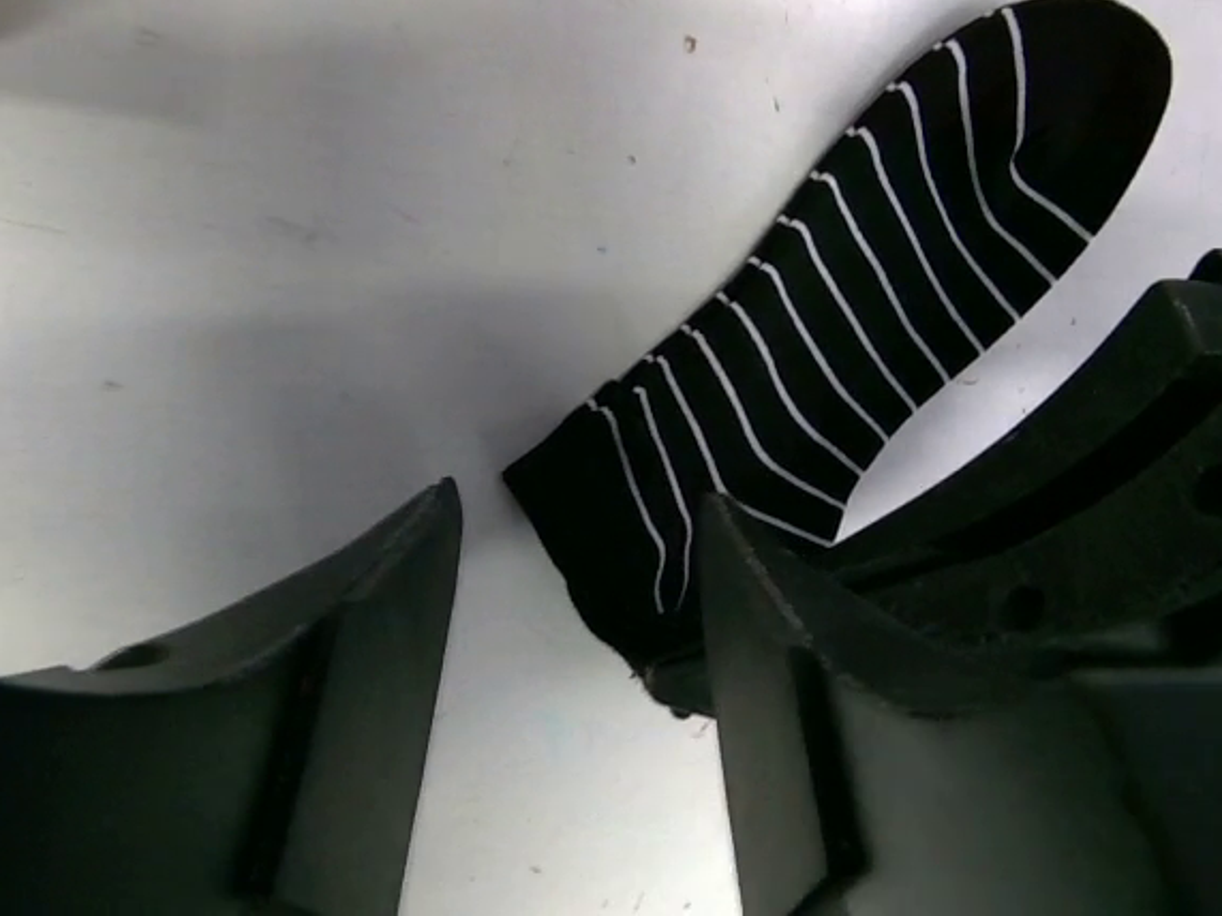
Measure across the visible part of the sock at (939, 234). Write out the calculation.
Real span ≈ 19.8 cm
Edge pixels: (575, 602), (1148, 25)
Span in pixels = √((1148 - 575)² + (602 - 25)²) = 813 px
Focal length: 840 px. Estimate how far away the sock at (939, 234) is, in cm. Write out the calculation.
Distance from the camera = focal length · real span / span in pixels = 840 · 19.8 / 813 = 20.5 cm
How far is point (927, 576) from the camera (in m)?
0.14
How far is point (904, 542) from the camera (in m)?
0.15
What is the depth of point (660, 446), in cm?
18.0
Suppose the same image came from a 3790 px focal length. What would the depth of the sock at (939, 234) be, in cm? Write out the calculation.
Distance from the camera = focal length · real span / span in pixels = 3790 · 19.8 / 813 = 92.3 cm
